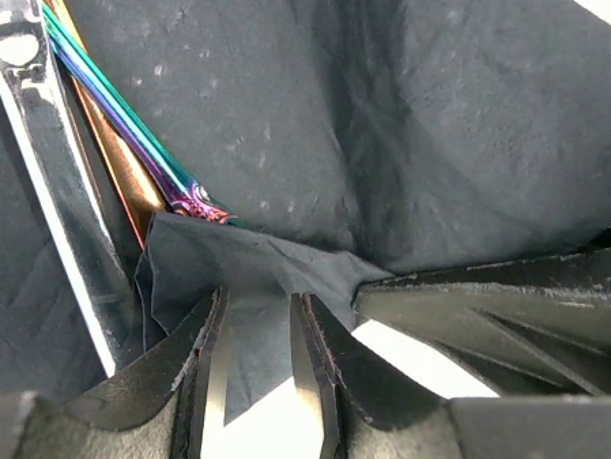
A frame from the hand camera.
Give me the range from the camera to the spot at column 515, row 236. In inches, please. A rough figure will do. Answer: 6 in, roughly.
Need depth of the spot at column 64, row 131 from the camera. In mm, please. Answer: Somewhere near 112 mm.
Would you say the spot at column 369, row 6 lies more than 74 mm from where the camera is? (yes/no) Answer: Yes
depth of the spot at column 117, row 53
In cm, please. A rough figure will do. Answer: Approximately 12 cm.
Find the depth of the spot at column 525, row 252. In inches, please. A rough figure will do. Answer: Roughly 6 in.
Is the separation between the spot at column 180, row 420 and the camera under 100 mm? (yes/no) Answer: Yes
